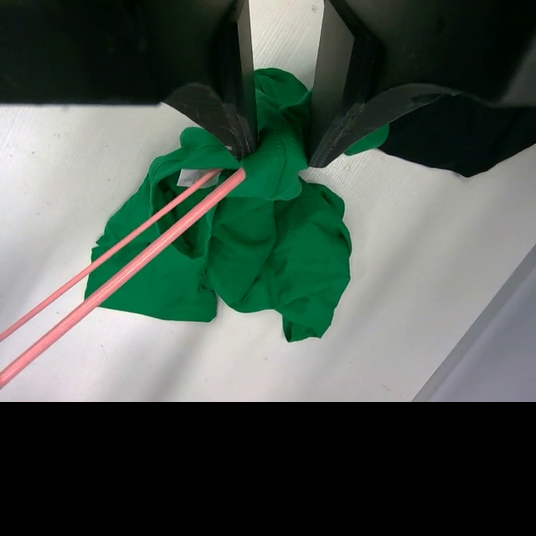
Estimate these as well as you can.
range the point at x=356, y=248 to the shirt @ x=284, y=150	31 centimetres.
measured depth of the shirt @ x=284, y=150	13 centimetres.
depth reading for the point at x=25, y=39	3 centimetres.
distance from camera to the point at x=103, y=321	41 centimetres.
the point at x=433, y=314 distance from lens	43 centimetres.
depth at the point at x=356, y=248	41 centimetres.
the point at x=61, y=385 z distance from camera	42 centimetres.
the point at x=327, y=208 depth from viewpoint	36 centimetres.
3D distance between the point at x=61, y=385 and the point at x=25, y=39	53 centimetres.
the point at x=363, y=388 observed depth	45 centimetres.
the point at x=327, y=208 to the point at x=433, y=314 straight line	22 centimetres.
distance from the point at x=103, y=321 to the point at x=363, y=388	36 centimetres.
